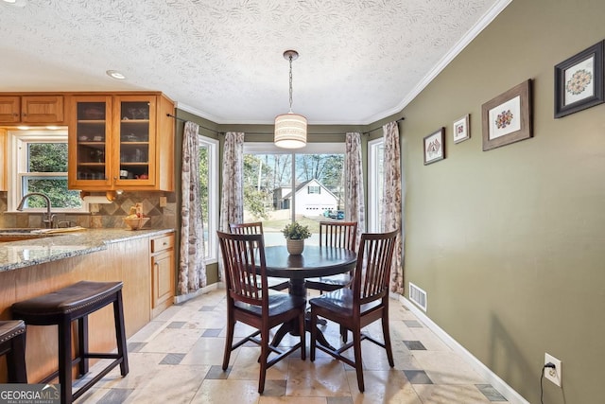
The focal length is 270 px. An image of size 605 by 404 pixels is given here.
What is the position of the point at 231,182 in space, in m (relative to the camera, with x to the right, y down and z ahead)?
(-1.03, -0.29, 3.87)

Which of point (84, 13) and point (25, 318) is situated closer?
point (25, 318)

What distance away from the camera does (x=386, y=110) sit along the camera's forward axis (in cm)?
363

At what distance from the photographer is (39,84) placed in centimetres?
285

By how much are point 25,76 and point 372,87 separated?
3501mm

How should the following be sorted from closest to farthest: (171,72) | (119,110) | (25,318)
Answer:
(25,318) → (171,72) → (119,110)

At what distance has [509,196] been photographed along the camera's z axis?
1664 mm

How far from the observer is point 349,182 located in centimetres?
394

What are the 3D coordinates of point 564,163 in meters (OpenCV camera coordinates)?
(1.29, -0.19, 1.31)

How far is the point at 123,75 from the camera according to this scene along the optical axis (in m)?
2.66

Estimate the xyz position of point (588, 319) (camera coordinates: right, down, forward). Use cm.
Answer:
(131, 54, 122)

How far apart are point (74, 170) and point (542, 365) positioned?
4.40 meters

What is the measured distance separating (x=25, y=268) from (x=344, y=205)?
3.41 m

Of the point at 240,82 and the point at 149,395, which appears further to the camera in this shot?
the point at 240,82

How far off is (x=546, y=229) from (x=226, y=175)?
346cm

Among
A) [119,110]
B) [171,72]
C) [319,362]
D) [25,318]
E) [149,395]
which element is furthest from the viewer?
[119,110]

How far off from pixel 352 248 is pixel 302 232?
30.1 inches

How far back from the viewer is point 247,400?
1691 millimetres

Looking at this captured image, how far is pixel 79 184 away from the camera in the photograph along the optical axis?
10.1 ft

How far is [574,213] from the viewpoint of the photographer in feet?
4.17

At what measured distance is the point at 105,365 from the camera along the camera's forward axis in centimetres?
208

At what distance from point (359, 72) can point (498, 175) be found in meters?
1.53

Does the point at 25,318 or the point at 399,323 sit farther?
the point at 399,323
